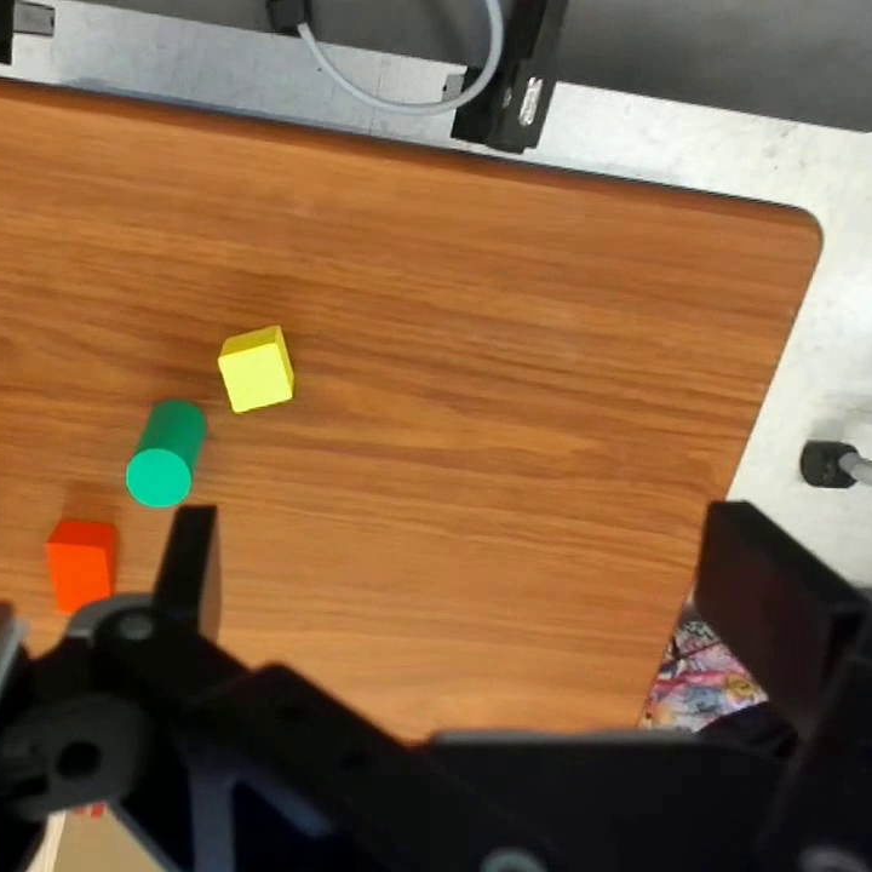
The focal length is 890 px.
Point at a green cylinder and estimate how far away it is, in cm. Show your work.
Position in the image: (170, 453)
Edge pixels: (137, 445), (196, 462)
Apparent span = √((196 - 137)² + (462 - 445)²) = 61 px
True span ≈ 2.7 cm
Depth = focal length × true span / apparent span = 890 × 2.7 / 61 = 39.4 cm
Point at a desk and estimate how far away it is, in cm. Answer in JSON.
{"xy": [508, 303], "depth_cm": 42.7}
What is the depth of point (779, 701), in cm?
13.5
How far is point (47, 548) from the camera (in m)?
0.463
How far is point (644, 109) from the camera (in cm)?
110.2
